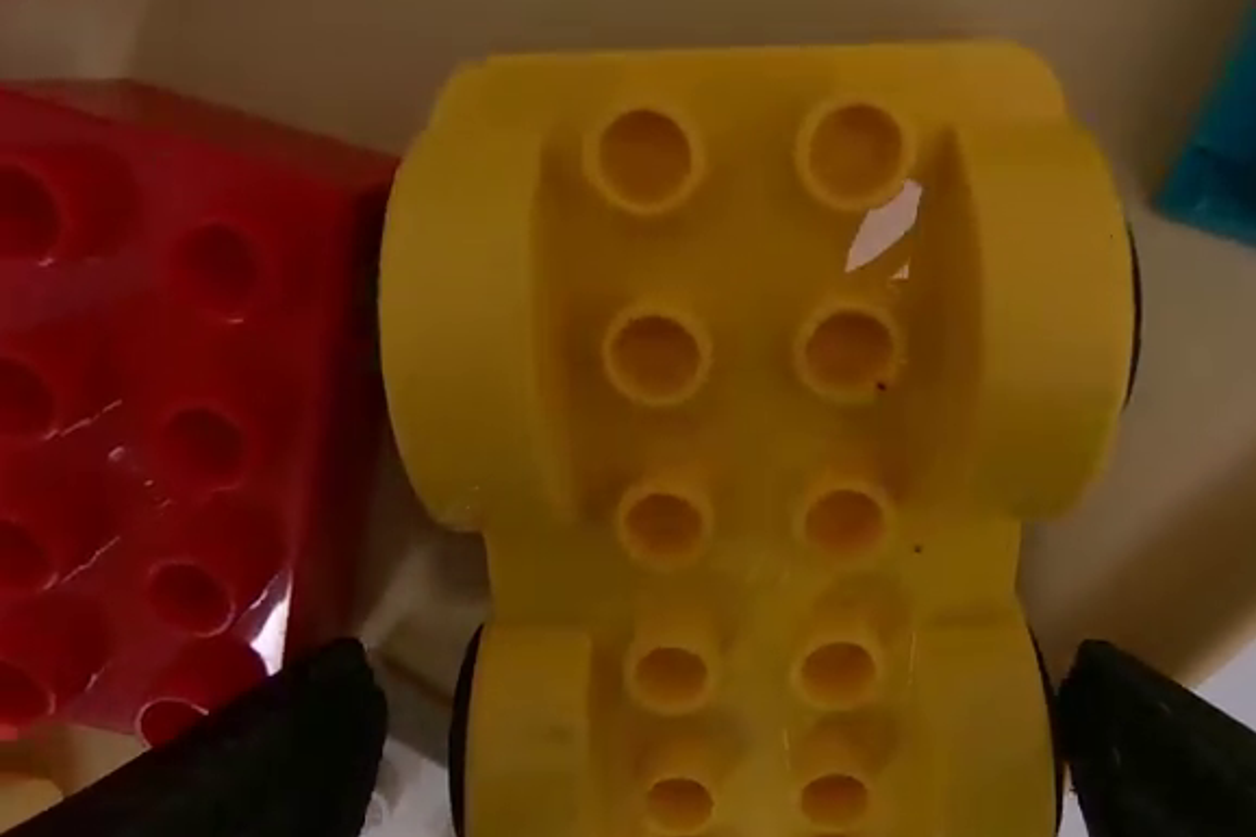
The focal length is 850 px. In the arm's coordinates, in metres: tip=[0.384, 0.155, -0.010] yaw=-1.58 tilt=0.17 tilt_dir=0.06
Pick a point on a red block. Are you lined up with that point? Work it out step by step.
Red block: at (185, 407)
Going straight down, the gripper lands at: (718, 690)
Gap right in the image ~ -0.046 m
Gap up in the image ~ 0.037 m
Image right, in the arm's axes = (cos(yaw), sin(yaw)) = (cos(-1.58), sin(-1.58)) = (-0.009, -1.000)
Image up, in the arm's axes = (-sin(yaw), cos(yaw)) = (1.000, -0.009)
Move = gap right * image right + gap up * image up = -0.046 * (-0.009, -1.000) + 0.037 * (1.000, -0.009) = (0.037, 0.046) m
Goal = tip + move = (0.384, 0.155) + (0.037, 0.046) = (0.421, 0.201) m
Distance to move = sqrt(0.037**2 + 0.046**2) = 0.059 m
Lined up (within 0.02 m)? 0.059 >= 0.02, so no
